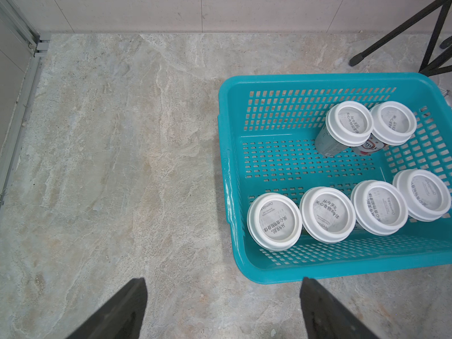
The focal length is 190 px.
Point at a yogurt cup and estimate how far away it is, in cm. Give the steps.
Location: (346, 129)
Opposite edges: (333, 106), (349, 146)
Apparent size = sqrt((349 - 333)^2 + (146 - 106)^2) = 43 px
True size ≈ 6.4 cm
Depth = focal length * true size / apparent size = 190 * 6.4 / 43 = 28.3 cm
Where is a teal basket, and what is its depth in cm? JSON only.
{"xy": [274, 109], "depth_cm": 32.3}
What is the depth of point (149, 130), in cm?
36.0
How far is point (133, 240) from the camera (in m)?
0.30
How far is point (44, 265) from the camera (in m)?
0.28
